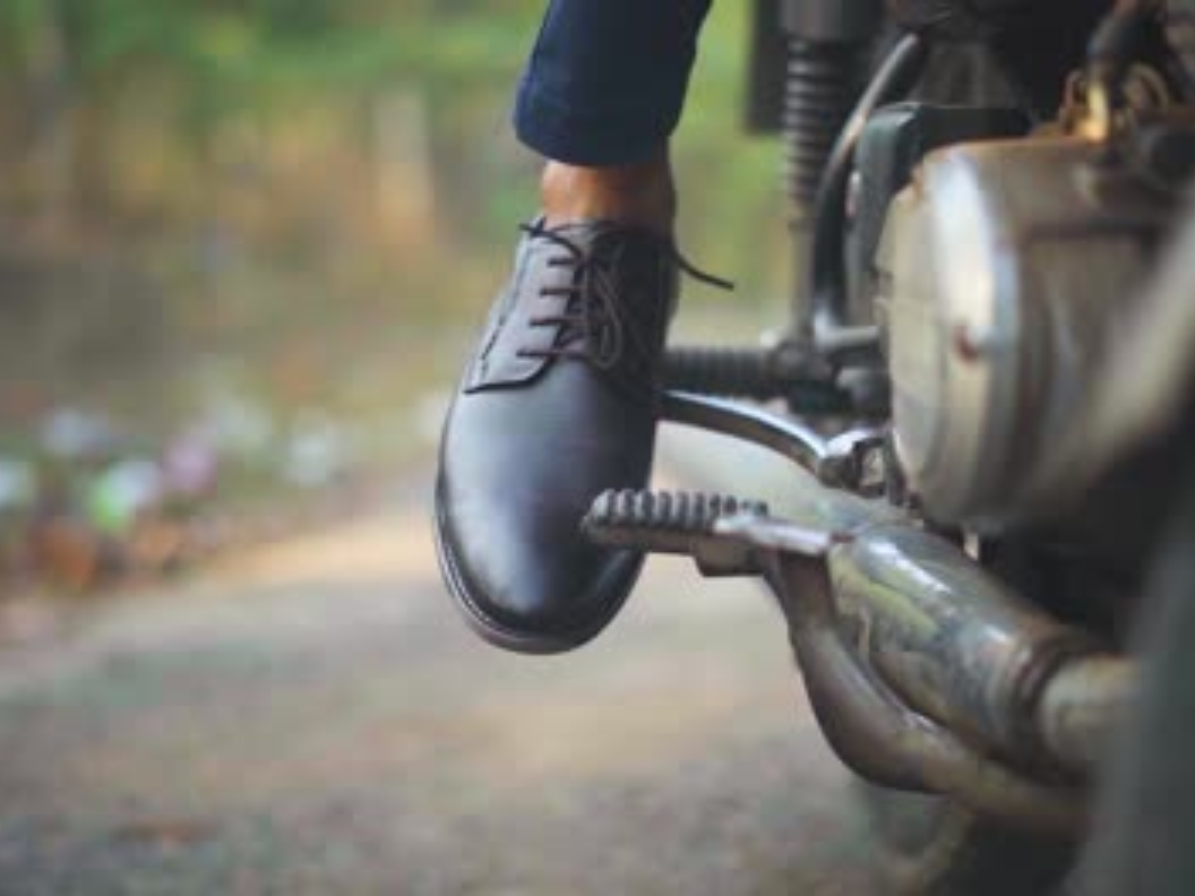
the black leather shoe grasp width (cm) = 11
3D distance between the black leather shoe at (555, 432) and the ribbed foot pedal at (673, 527) (cm) = 21
larger camera distance the ribbed foot pedal at (673, 527) or the black leather shoe = black leather shoe
